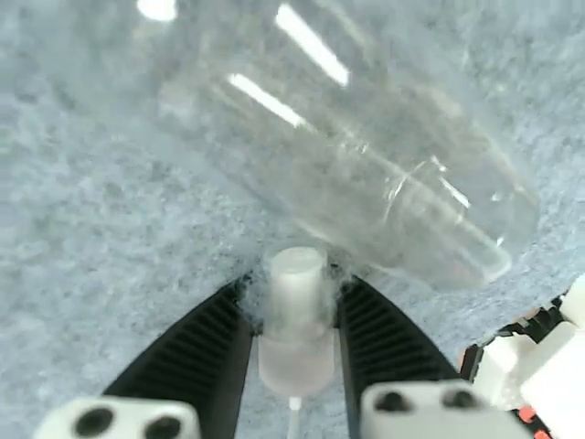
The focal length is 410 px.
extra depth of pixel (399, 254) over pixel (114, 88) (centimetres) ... 6.4
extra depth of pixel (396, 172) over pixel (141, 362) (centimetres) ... 3.0
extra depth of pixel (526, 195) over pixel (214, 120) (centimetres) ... 5.9
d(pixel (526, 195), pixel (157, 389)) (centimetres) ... 13.8
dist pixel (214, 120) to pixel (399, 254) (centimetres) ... 8.4
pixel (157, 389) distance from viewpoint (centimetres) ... 8.5
